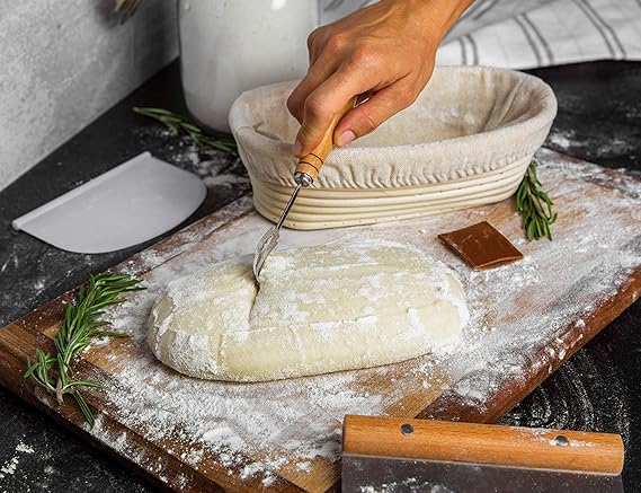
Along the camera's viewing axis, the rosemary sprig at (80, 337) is 980 mm out.
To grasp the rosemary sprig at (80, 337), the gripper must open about 42 mm.
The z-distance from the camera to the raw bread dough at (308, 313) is 951 mm.
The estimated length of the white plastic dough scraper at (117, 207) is 146 mm.
